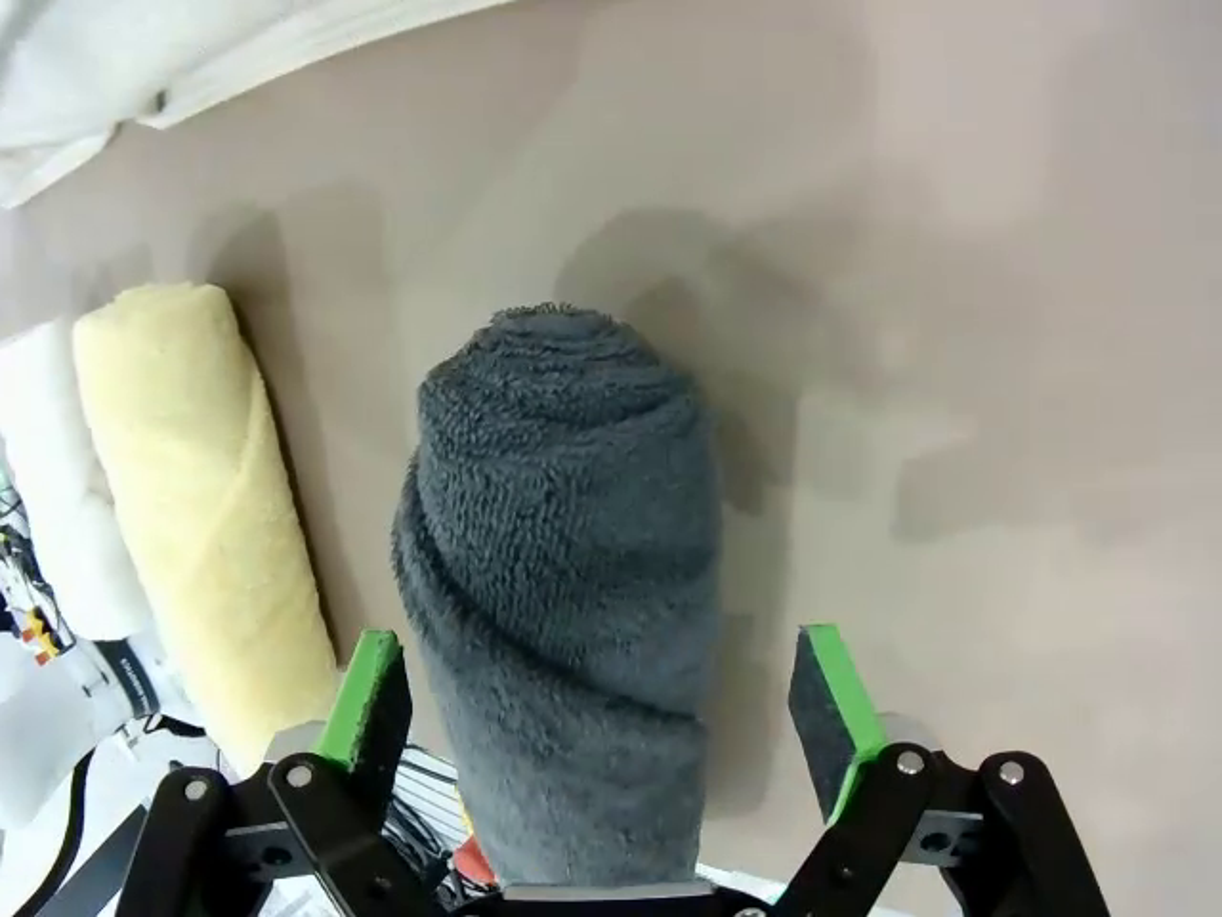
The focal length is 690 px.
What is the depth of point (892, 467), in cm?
16.8
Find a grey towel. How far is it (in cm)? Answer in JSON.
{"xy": [564, 612], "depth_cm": 14.3}
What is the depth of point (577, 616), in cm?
14.4
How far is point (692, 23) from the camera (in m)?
0.145
